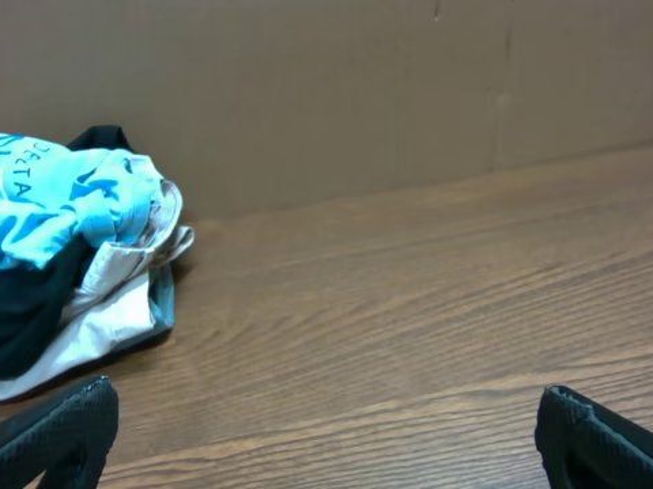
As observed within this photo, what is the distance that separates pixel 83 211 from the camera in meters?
0.341

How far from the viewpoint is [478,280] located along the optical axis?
1.381 ft

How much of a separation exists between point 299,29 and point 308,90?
0.070 metres

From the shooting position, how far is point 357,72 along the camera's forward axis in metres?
0.545

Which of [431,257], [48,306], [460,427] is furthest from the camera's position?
[431,257]

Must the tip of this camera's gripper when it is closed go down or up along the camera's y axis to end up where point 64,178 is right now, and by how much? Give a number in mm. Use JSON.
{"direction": "up", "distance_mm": 94}

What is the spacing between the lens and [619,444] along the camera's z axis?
69 millimetres

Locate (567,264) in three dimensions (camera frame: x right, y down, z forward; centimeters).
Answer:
(23.7, 1.9, 42.9)

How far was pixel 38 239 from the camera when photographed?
12.55 inches

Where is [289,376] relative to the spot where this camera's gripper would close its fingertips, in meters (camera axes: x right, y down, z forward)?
(-0.028, 0.068, 0.244)

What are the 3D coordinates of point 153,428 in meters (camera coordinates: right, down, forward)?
(-0.122, 0.130, 0.310)

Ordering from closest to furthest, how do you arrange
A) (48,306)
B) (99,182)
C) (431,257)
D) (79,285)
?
(48,306)
(79,285)
(99,182)
(431,257)

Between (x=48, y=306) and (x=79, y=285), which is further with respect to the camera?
(x=79, y=285)

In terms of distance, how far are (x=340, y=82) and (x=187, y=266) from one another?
29.1 cm

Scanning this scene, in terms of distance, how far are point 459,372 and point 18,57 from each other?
540 millimetres

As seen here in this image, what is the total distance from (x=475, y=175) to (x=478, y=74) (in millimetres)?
144

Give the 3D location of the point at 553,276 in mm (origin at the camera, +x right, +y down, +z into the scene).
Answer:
(214, 30, 414)

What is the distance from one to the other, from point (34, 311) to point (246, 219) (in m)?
0.316

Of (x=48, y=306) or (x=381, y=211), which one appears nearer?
(x=48, y=306)

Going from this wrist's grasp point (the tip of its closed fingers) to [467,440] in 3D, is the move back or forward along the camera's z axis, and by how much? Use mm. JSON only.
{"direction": "forward", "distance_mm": 180}

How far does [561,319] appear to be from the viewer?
36.1cm

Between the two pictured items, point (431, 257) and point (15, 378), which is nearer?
point (15, 378)

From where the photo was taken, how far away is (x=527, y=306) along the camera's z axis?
38.1 centimetres

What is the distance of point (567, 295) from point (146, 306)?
0.358 m

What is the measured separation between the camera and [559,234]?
48.0cm

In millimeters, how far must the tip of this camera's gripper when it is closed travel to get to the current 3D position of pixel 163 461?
243

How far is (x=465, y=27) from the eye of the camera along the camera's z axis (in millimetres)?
543
